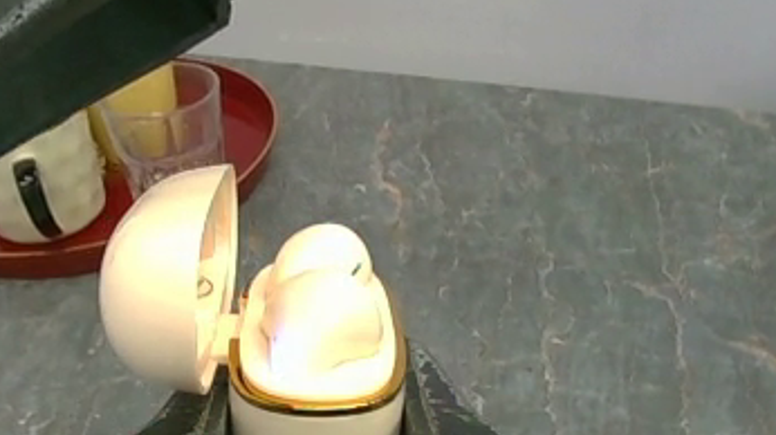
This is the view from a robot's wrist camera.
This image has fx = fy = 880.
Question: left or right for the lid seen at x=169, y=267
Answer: Left, that's it.

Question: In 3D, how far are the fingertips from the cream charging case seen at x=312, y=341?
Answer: Around 0.040m to the cream charging case seen at x=312, y=341.

